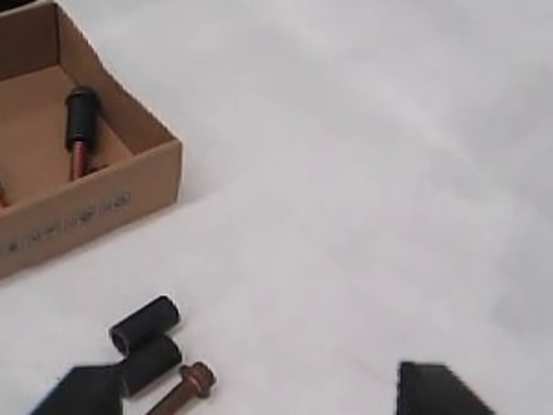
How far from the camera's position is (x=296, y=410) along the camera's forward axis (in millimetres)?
462

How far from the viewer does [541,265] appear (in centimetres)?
55.0

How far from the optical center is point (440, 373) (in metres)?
0.11

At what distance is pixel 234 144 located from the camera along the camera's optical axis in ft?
1.91

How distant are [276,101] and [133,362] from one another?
235mm

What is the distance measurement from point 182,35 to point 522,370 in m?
0.33

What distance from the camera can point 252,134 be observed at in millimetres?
588

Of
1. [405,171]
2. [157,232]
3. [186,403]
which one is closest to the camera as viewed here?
[186,403]

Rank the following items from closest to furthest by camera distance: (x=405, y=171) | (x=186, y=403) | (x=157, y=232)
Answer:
(x=186, y=403), (x=157, y=232), (x=405, y=171)

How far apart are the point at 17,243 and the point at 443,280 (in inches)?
9.50

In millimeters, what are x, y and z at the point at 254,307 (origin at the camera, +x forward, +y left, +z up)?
(499, 12, -55)

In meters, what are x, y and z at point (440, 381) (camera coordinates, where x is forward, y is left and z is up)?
(0.110, -0.020, -0.021)

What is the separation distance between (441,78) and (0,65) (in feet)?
1.00

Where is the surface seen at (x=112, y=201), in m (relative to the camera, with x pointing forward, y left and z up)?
(0.497, 0.090, 0.004)

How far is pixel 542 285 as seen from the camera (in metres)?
0.54

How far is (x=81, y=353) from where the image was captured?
0.46 metres

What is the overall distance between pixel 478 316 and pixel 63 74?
0.30 m

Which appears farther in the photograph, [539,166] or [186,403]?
[539,166]

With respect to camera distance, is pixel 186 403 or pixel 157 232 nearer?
pixel 186 403

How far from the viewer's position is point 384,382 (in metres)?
0.48

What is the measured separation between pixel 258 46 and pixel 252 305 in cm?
22.7

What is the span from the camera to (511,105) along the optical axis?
2.113 feet
